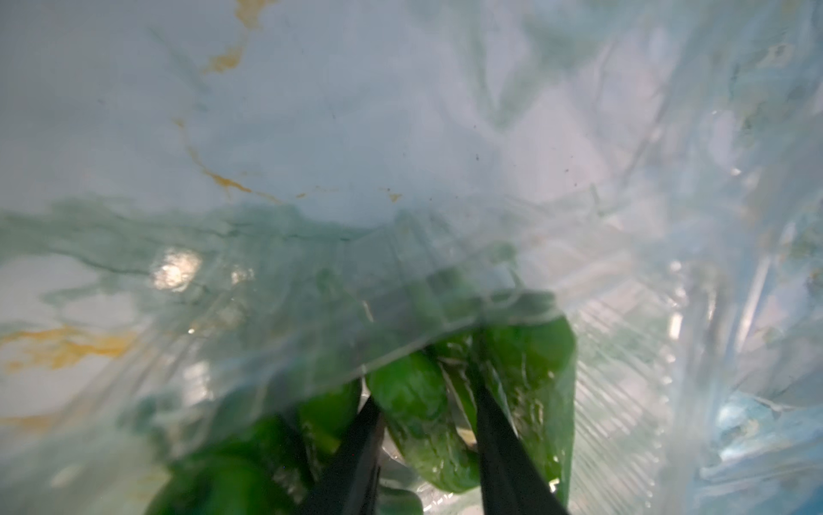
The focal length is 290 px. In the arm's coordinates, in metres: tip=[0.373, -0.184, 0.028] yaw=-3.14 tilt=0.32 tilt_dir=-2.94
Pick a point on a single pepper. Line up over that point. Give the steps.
Single pepper: pixel (406, 396)
Where the gripper would land: (423, 406)
Gap right in the image: about -0.007 m
Gap up in the image: about 0.015 m
Image right, in the arm's axes = (cos(yaw), sin(yaw)) = (cos(-3.14), sin(-3.14)) = (-1.000, -0.002)
Image up, in the arm's axes = (-sin(yaw), cos(yaw)) = (0.002, -1.000)
Move = gap right * image right + gap up * image up = -0.007 * (-1.000, -0.002) + 0.015 * (0.002, -1.000) = (0.007, -0.015) m
Target = tip + move = (0.373, -0.184) + (0.007, -0.015) = (0.380, -0.199) m
Length of the move = sqrt(0.007^2 + (-0.015)^2) = 0.017 m
Lined up to begin with (within 0.02 m)? 0.017 < 0.02, so yes
